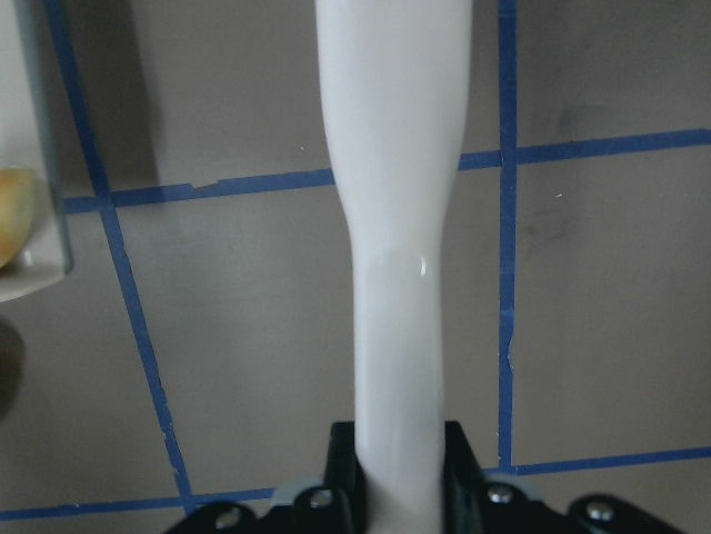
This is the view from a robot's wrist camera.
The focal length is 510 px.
Question: From the camera, how far is the spot at column 557, row 442, in inches?
Answer: roughly 15.0 inches

Question: Give the 3D distance separating the spot at column 599, row 65 and the spot at column 206, row 316. Give it in inches.
Answer: roughly 11.0 inches

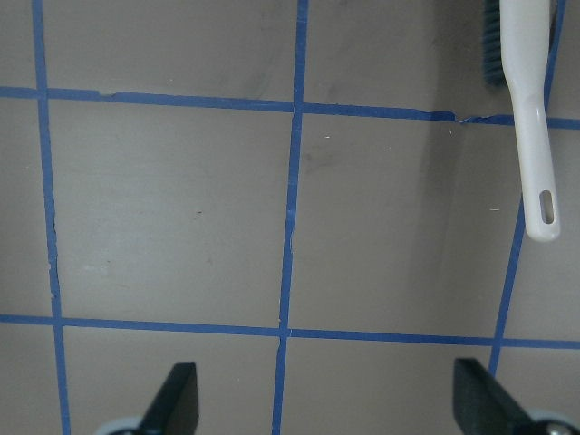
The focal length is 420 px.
Question: From the camera, how far is the spot at column 511, row 393, in inches?
Answer: roughly 19.0 inches

Question: Give the 3D distance separating the spot at column 8, row 26 and the spot at column 511, row 393. Give it in inches.
Answer: roughly 25.6 inches

